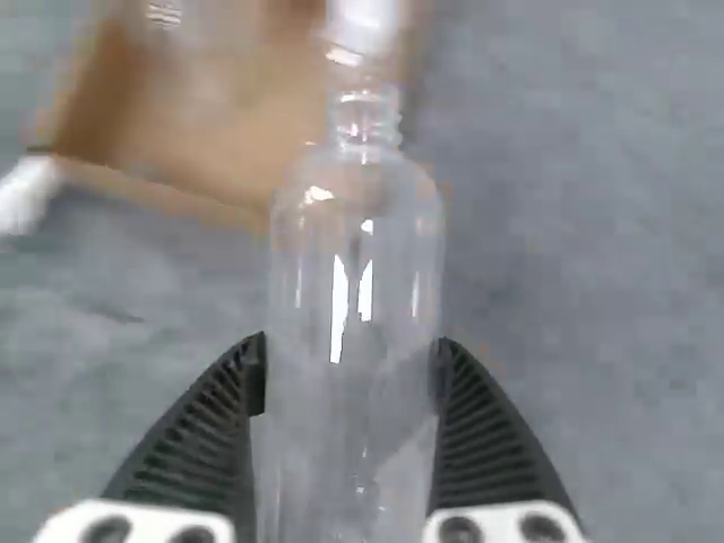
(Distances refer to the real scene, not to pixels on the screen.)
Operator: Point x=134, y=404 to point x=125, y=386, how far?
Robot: 11mm
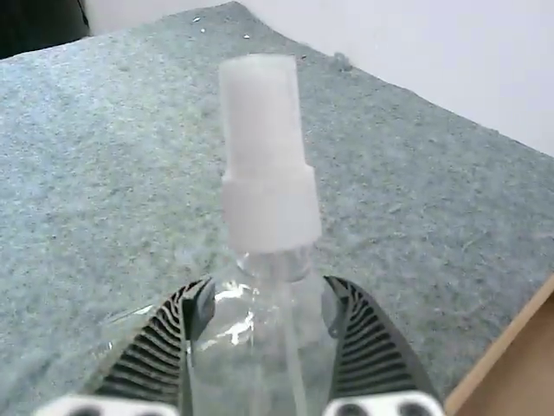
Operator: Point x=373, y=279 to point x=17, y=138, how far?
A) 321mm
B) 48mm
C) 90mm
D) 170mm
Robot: A) 321mm
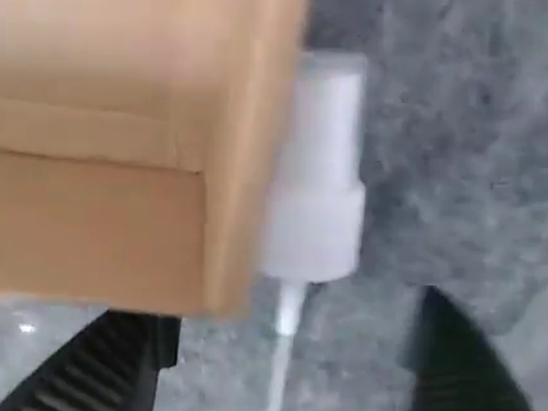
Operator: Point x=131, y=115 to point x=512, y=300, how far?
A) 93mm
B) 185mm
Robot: A) 93mm
